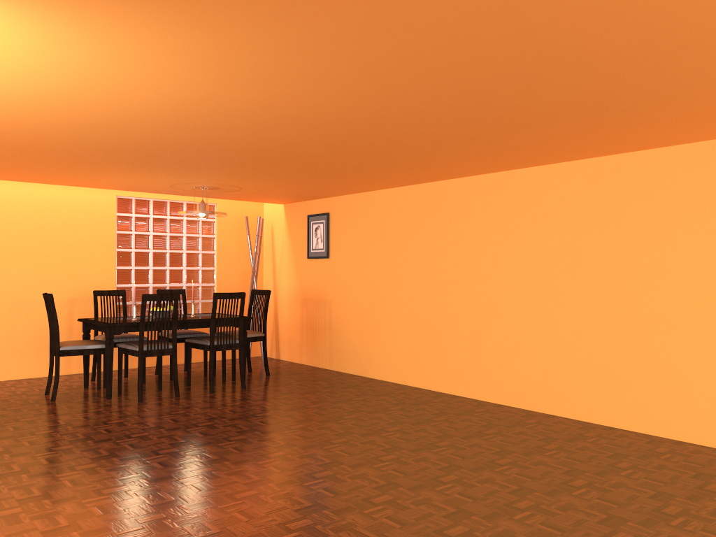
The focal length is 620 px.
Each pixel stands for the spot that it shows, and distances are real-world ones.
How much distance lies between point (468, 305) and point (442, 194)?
93cm

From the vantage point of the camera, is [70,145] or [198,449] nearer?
[198,449]

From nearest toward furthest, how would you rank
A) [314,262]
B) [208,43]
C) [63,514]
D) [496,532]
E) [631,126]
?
[208,43] < [496,532] < [63,514] < [631,126] < [314,262]

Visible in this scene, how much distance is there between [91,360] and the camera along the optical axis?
5.94m

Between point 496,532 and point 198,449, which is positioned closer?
point 496,532

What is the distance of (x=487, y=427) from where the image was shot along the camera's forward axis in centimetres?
388

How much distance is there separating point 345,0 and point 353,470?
2174 mm

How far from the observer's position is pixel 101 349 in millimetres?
4796

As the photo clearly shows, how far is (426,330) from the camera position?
5146mm

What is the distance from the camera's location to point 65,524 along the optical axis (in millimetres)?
2364

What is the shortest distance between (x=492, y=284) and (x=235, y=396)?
215cm

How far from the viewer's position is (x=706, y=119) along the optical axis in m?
3.00

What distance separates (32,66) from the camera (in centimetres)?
227

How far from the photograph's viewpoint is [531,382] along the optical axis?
436cm

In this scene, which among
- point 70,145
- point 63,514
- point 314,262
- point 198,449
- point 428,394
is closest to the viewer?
point 63,514

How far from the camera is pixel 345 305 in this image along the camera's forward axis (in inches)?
236

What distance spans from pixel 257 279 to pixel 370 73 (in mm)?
4999

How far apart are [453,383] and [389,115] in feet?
8.63

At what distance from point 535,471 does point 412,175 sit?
247 centimetres

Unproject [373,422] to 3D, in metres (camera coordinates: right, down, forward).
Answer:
(0.10, 0.99, 3.99)

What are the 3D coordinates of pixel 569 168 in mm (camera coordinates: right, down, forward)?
(1413, -665, 4141)

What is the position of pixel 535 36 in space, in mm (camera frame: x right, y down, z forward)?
(561, -733, 1962)
